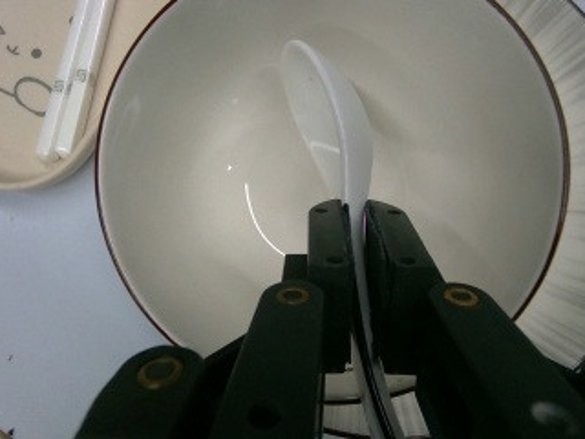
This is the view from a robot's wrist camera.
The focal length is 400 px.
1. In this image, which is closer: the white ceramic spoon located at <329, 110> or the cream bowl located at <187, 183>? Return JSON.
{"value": "white ceramic spoon"}
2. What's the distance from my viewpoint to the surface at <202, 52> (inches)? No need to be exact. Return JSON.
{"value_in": 6}
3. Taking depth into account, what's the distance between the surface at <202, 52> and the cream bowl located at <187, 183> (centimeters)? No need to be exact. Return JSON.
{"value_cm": 5}
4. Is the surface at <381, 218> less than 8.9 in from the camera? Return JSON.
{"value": true}
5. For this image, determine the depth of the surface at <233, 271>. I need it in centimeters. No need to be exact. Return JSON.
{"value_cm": 16}
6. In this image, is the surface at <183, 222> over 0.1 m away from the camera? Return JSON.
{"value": true}
